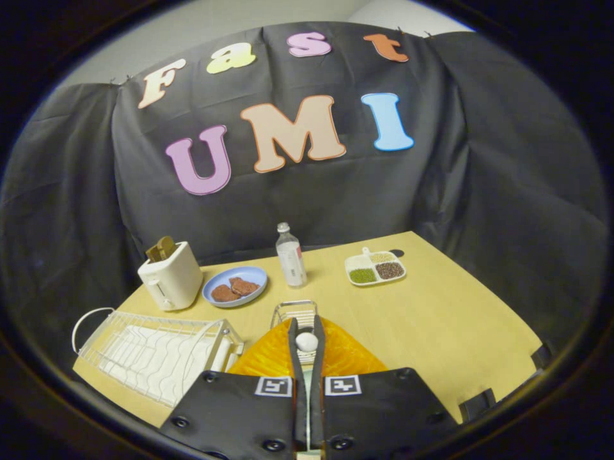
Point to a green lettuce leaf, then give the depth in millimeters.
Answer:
No green lettuce leaf in view, so I can't say.
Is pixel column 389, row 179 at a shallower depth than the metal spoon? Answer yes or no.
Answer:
There isn't a metal spoon in this view.
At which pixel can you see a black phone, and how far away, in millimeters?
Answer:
I can't spot any black phone.
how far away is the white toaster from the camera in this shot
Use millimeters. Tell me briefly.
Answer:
Depth: 480 mm.
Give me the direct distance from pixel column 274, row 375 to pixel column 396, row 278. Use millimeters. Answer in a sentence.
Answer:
I'd say 469 mm.
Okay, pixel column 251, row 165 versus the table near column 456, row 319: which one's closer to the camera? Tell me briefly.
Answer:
The table near column 456, row 319, it seems.
